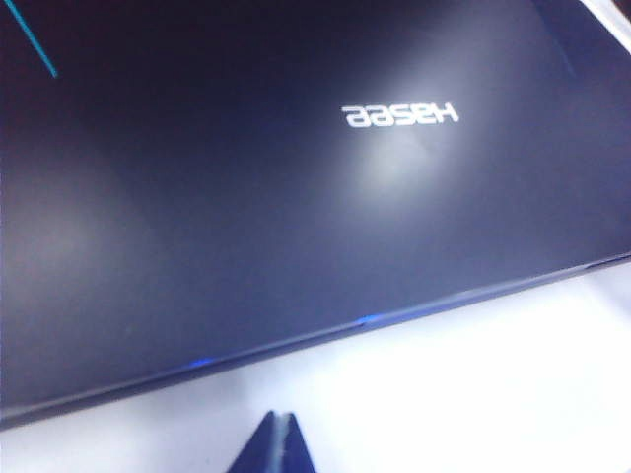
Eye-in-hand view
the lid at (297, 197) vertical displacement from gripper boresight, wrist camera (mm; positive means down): -20
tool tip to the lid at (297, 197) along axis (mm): 70
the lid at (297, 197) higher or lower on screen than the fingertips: higher
